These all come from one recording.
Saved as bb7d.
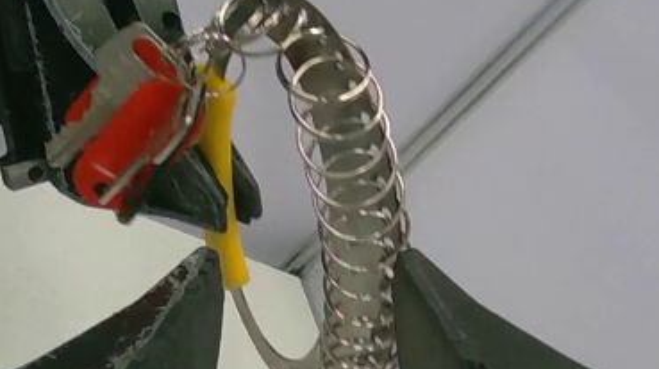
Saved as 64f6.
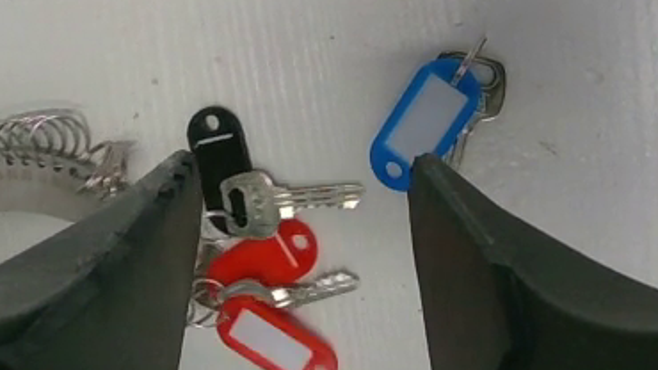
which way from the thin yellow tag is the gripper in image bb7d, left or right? Right
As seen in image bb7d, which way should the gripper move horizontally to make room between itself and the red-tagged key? Right
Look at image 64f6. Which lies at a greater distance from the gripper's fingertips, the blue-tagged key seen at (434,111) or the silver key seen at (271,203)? The silver key
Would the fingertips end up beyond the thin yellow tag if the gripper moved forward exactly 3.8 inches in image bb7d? Yep
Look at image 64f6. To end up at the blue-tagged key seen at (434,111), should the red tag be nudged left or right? Right
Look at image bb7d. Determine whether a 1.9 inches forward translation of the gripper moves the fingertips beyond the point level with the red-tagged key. Nope
